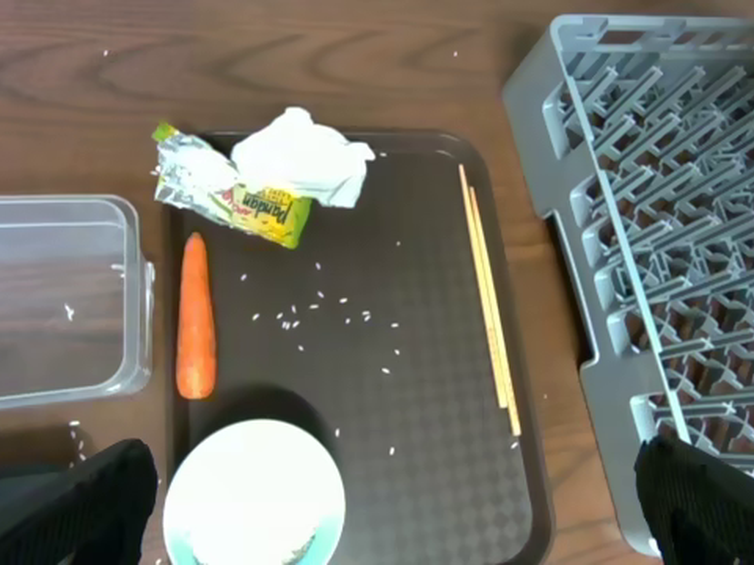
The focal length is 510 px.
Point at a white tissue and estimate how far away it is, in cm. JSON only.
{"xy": [297, 157], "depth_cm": 44.9}
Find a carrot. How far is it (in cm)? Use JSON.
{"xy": [197, 331], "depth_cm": 39.3}
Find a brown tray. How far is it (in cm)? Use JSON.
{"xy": [448, 503], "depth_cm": 41.9}
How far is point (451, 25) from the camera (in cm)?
57.3
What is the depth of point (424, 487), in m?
0.42
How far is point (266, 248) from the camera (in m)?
0.45
